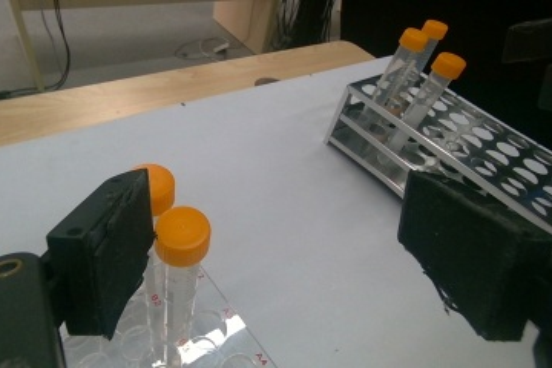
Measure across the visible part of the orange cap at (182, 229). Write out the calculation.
Physical size: about 2.2 cm
Edge pixels: (182, 207), (182, 266)
Size in pixels = 266 - 207 = 59 px
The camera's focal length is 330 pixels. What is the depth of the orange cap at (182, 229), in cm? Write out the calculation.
Depth = focal length * physical size / size in pixels = 330 * 2.2 / 59 = 12.3 cm
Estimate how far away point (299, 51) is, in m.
0.568
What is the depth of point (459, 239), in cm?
7.3
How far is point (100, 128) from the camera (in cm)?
33.0
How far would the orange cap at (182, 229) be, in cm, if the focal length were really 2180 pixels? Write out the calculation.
Depth = focal length * physical size / size in pixels = 2180 * 2.2 / 59 = 81.3 cm
